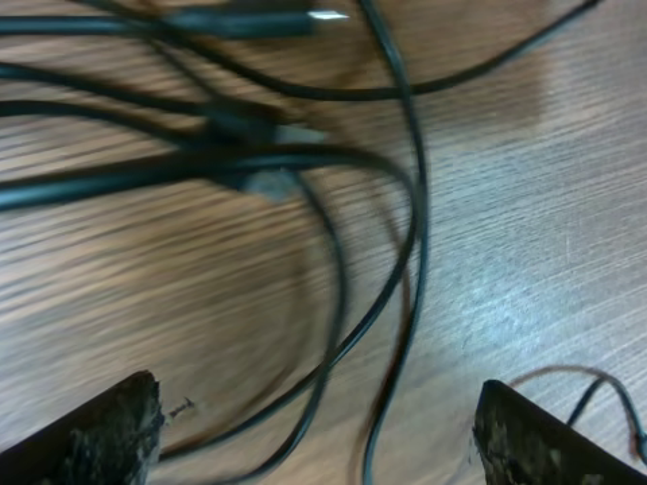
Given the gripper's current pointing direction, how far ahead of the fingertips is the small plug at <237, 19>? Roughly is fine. 6 centimeters.
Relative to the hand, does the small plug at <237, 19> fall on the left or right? Left.
